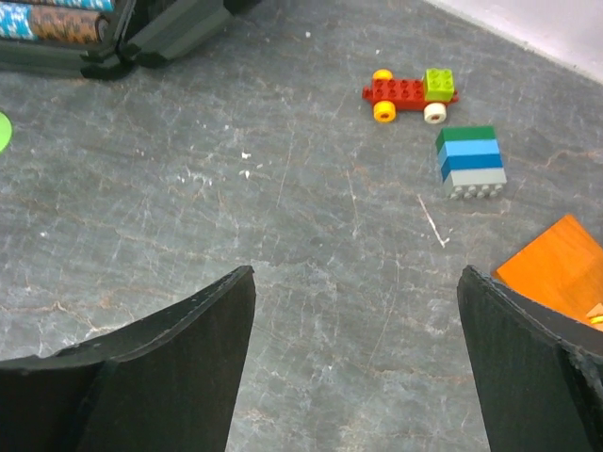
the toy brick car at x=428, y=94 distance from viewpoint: 48.8 centimetres
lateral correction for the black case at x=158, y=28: 20.4 centimetres left
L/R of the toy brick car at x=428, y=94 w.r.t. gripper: Right
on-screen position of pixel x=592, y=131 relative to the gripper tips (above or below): Above
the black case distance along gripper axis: 33.4 centimetres
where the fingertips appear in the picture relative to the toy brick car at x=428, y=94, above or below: Below
